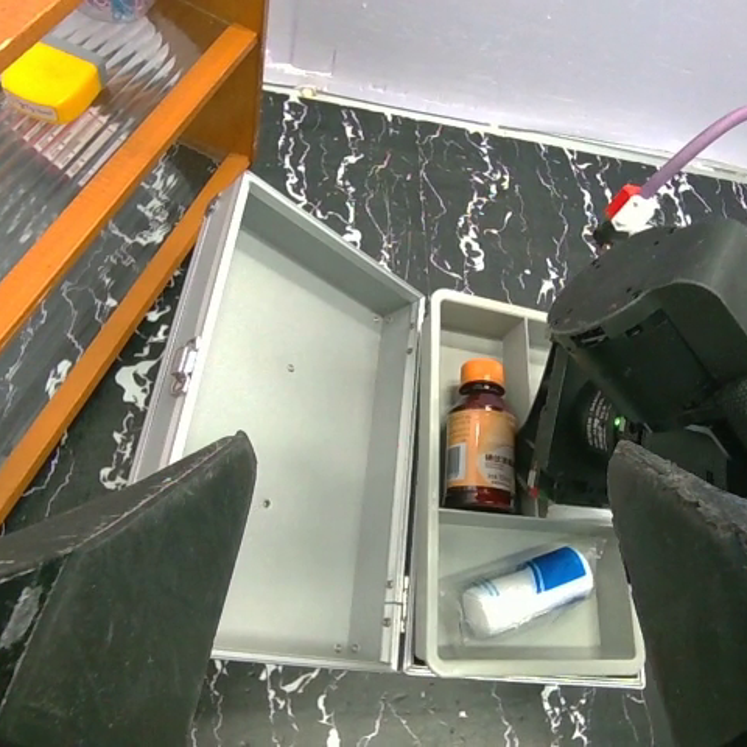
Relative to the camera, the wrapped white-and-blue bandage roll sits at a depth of 361 mm.
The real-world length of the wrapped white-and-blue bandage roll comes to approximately 86 mm.
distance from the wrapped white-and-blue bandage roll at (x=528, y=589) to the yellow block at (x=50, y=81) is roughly 416 mm
